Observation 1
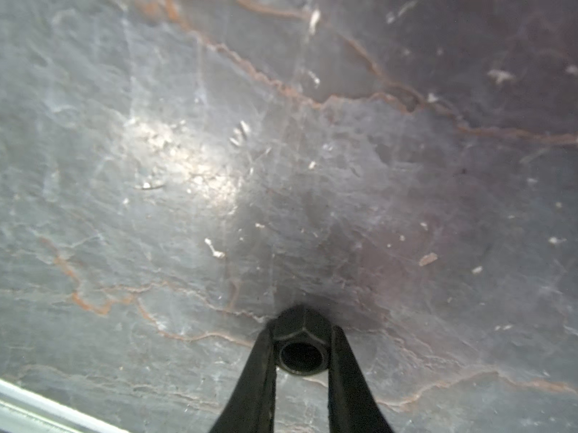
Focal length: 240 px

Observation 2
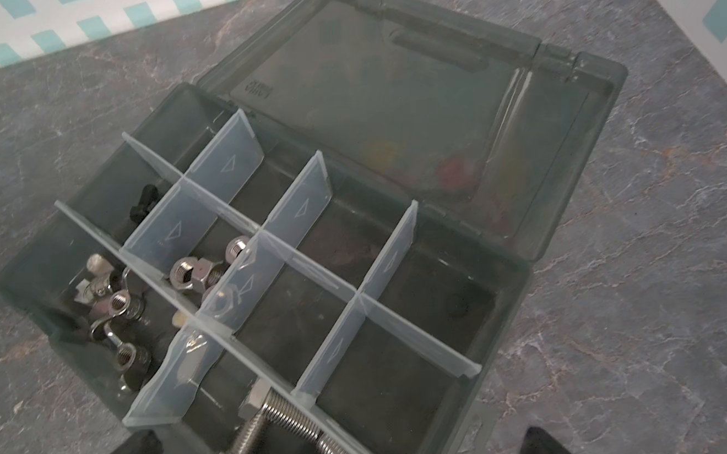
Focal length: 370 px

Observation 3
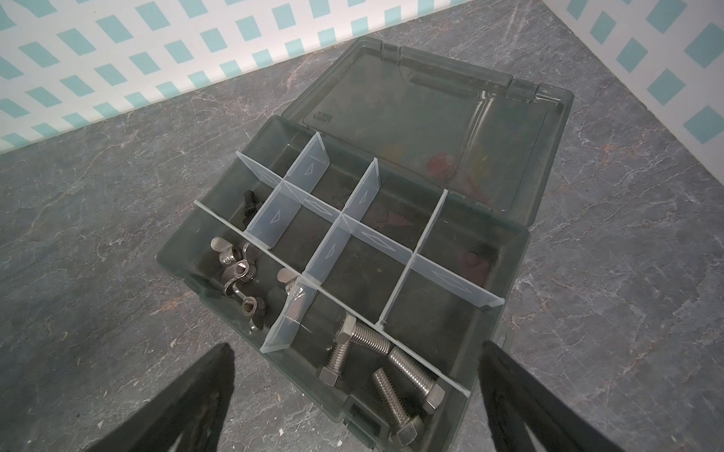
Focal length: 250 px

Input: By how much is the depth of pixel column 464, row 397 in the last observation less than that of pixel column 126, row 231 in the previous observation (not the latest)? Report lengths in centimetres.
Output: 12.6 centimeters
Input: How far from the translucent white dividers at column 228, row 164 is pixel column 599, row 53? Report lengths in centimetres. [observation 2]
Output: 32.7 centimeters
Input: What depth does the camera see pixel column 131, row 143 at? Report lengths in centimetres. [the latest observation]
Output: 40.0 centimeters
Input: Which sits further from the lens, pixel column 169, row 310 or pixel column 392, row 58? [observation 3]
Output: Pixel column 392, row 58
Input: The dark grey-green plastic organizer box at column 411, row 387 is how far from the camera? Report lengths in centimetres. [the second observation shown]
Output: 23.2 centimeters
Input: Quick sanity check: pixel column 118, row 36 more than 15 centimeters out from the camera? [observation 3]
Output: Yes
